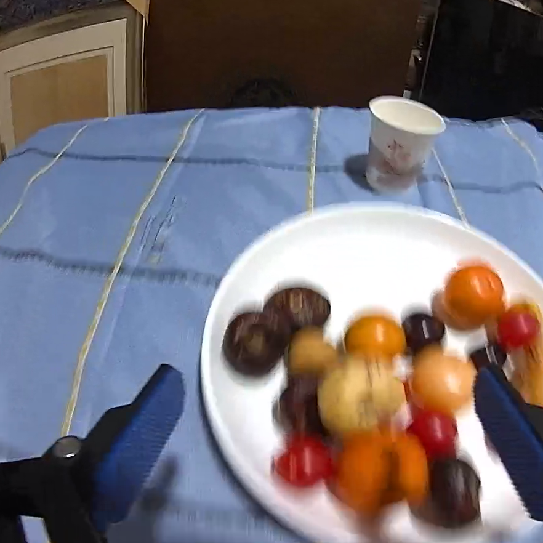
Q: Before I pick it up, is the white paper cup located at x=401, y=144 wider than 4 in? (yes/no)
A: No
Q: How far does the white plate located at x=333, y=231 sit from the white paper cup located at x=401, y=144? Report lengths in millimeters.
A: Close to 112 mm.
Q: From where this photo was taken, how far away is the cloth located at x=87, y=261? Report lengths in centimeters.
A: I'd estimate 26.7 cm.
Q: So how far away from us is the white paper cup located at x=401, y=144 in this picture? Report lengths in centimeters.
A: The depth is 32.5 cm.
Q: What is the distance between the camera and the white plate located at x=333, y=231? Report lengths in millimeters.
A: Estimated at 285 mm.
